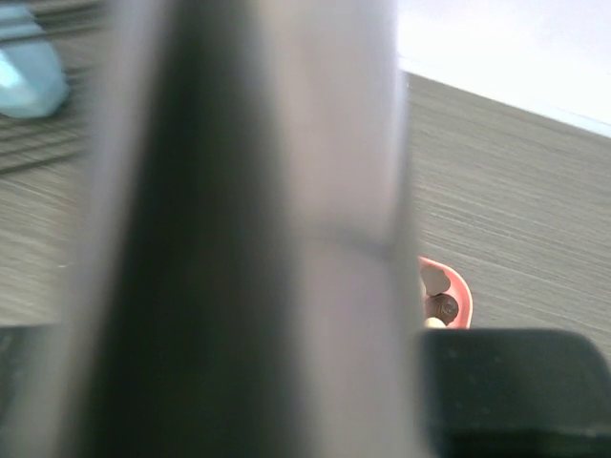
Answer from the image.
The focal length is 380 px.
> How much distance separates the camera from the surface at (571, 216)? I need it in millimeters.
around 384 mm
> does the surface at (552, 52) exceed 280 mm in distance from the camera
yep
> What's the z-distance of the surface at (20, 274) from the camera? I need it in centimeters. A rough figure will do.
around 31 cm
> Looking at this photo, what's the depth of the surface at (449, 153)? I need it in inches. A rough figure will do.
around 16 in
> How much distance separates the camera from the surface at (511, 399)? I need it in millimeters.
around 30 mm
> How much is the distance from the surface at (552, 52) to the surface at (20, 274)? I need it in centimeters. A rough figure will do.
around 56 cm
